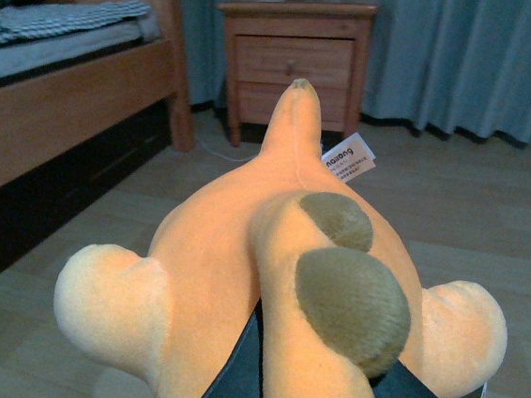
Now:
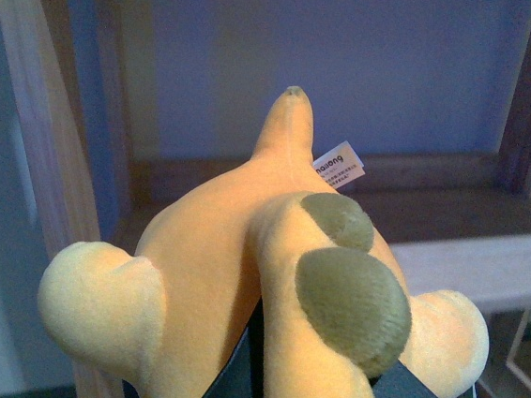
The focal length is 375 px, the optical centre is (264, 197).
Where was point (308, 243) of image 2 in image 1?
moved
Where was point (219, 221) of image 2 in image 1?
moved
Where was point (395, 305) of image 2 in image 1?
on the gripper
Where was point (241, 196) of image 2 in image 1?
moved
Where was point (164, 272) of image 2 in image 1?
moved
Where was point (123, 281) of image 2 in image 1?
moved
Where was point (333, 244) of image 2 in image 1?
moved
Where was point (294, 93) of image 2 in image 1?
moved
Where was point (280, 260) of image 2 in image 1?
moved
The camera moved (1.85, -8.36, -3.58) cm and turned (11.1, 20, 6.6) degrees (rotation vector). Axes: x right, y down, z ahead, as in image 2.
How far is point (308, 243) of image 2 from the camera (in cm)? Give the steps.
Match in image 1: it moved, so can't triangulate
Depth by eye ≈ 7.4 cm
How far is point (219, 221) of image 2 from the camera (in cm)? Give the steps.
Match in image 1: it moved, so can't triangulate
Depth by eye ≈ 12.9 cm
